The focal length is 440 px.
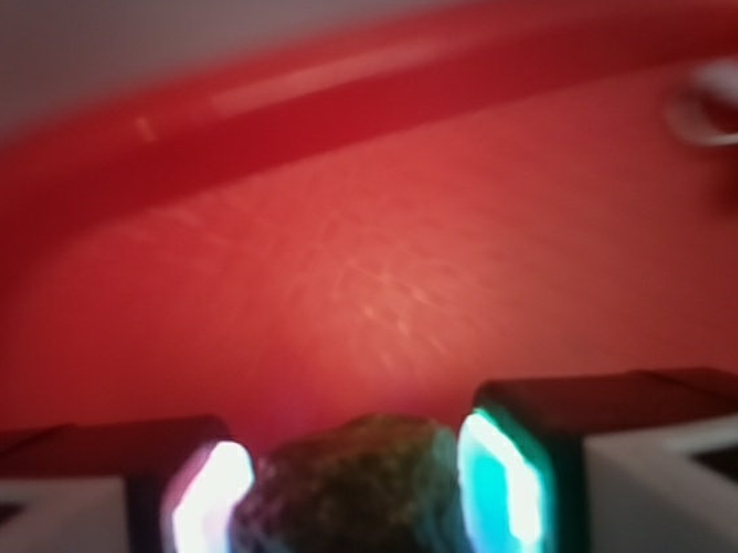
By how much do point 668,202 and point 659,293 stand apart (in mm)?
25

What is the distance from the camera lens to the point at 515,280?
0.356ft

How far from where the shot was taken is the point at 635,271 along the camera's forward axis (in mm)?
112

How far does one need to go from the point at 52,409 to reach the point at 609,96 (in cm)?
16.3

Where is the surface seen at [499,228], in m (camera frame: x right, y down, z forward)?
(0.033, -0.012, 0.110)

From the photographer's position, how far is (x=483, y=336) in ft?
0.346

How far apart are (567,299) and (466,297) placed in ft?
0.085

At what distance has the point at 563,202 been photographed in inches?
4.45

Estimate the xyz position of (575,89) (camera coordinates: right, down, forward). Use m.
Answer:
(0.056, -0.051, 0.119)

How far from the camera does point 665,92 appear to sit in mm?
122

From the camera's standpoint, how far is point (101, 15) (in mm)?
109

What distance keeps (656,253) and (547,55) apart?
6.1 cm

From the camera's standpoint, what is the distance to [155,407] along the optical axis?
96 mm

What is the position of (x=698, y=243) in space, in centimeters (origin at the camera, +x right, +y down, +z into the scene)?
(8.9, -0.9, 11.5)

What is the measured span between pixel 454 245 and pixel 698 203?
71 millimetres

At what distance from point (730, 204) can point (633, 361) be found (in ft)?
0.181

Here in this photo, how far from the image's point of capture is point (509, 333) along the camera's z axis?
0.349 ft

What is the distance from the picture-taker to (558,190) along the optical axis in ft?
0.372
